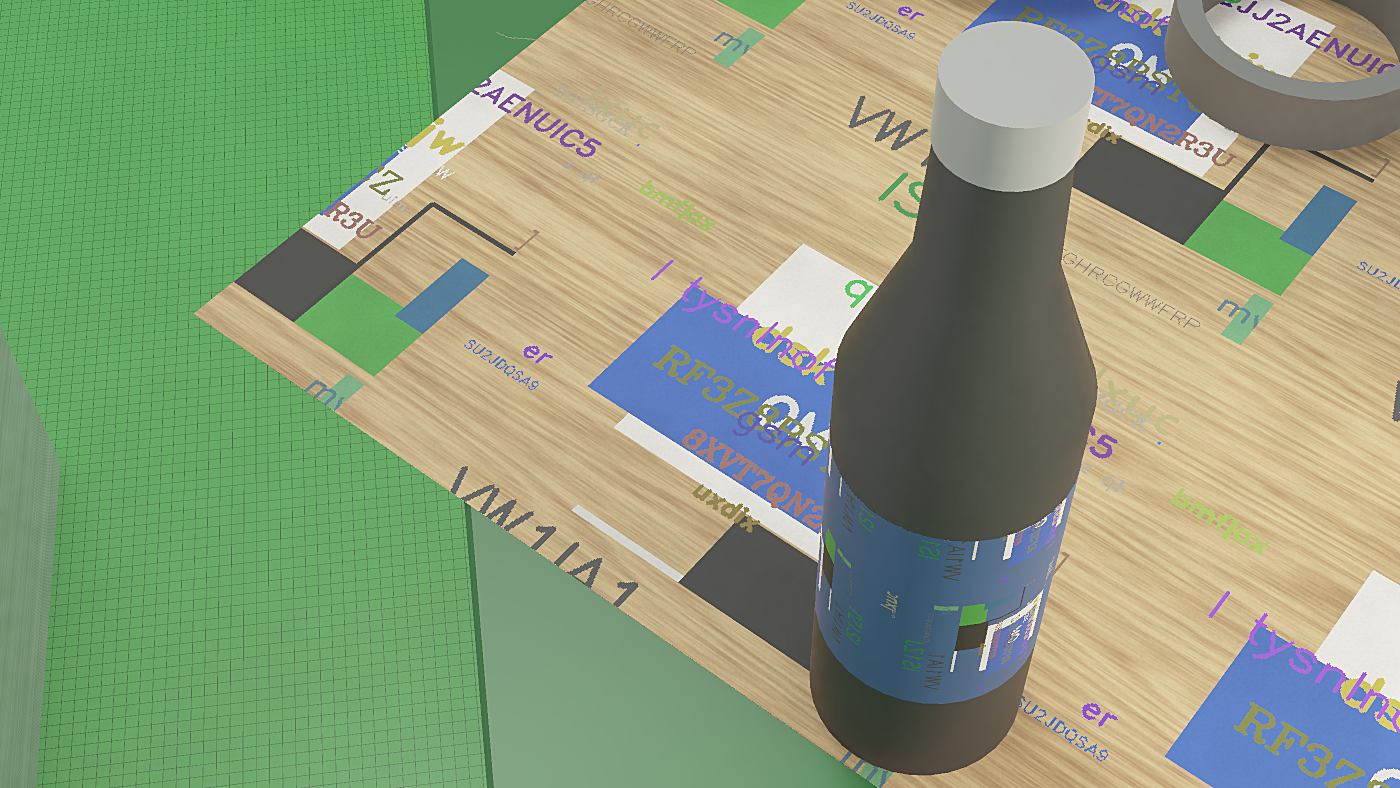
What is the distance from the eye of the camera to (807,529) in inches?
23.29

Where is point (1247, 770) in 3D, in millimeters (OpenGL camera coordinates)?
(150, -103, -542)

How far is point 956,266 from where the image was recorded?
1.320 feet

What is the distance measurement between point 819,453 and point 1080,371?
7.18 inches

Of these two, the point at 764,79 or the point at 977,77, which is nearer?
the point at 977,77

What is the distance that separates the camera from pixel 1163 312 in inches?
25.36

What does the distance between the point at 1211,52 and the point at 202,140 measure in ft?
3.387

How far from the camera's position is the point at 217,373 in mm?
1400

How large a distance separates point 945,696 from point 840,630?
3.2 cm

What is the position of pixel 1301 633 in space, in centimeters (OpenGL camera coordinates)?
(17.4, -6.9, -56.9)

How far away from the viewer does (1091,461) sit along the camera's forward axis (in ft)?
1.991

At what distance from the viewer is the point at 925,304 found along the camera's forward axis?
416 mm

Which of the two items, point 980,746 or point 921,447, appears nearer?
point 921,447

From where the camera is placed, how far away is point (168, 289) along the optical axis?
4.753 ft

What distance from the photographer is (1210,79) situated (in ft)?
2.262

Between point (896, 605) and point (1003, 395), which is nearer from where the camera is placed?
point (1003, 395)

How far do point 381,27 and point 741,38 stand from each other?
956 mm
